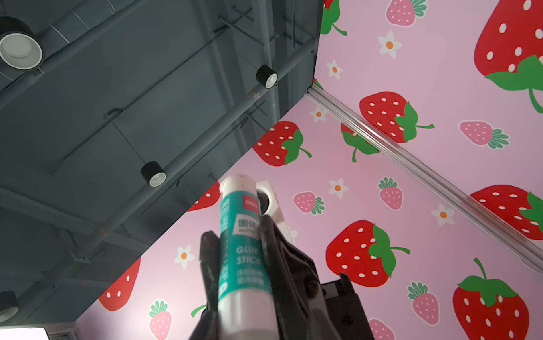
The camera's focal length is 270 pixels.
point <243, 188> depth estimate: 0.13 meters
point <213, 329> distance from lens: 0.08 meters
point <81, 30>-point <519, 92> closer to camera: point <519, 92>
sensor-to-point <412, 220> distance: 0.78 meters
3D dist point <81, 30> to point <243, 188>: 1.69 meters
